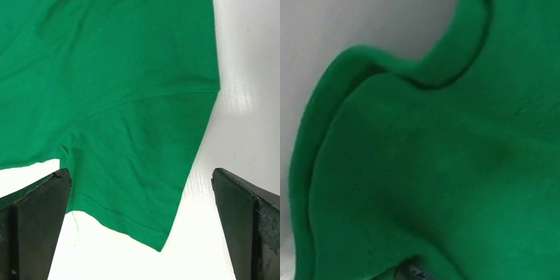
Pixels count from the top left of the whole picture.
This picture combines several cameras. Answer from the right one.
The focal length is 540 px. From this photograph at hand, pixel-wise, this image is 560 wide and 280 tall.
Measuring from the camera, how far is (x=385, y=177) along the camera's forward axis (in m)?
0.142

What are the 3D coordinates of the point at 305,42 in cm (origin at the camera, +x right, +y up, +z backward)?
(-2.8, 2.3, -13.1)

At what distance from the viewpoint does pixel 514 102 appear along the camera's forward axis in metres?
0.142

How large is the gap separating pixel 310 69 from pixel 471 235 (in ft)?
0.202

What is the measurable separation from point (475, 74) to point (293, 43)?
4.4 cm

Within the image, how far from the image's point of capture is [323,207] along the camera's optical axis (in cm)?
13.9

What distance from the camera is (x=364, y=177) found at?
0.140m

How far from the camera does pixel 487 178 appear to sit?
0.148 m

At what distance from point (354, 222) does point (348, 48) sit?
4.5cm

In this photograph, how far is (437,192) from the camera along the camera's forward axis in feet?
0.479

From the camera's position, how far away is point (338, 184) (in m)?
0.139

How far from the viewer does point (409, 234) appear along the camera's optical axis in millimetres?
147

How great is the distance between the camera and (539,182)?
15.0 centimetres

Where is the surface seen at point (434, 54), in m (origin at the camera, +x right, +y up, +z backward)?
(0.003, 0.020, -0.132)

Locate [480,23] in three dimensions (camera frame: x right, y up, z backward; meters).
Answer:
(0.012, 0.026, -0.131)
